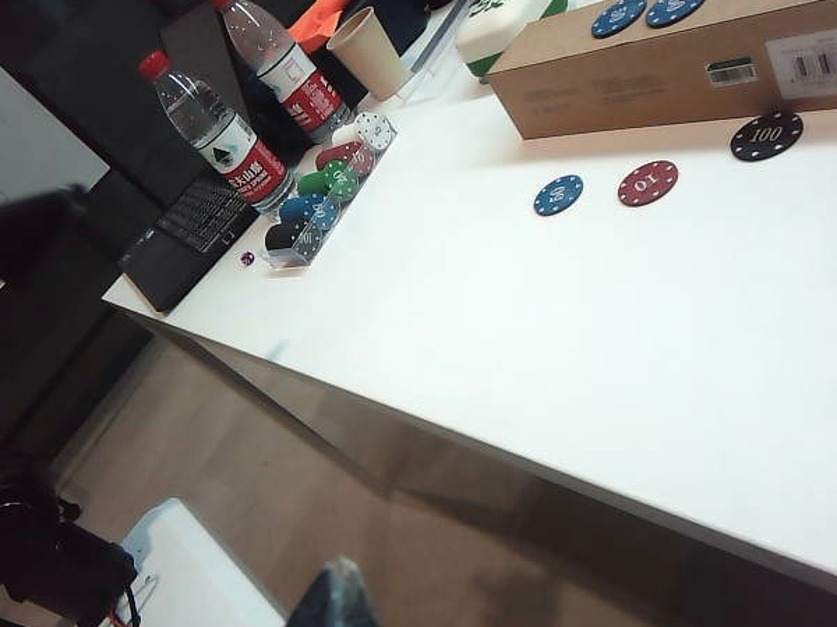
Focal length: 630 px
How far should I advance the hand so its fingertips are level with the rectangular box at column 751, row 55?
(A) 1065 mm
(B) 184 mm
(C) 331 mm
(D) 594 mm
C
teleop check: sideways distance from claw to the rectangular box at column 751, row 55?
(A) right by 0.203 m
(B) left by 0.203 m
A
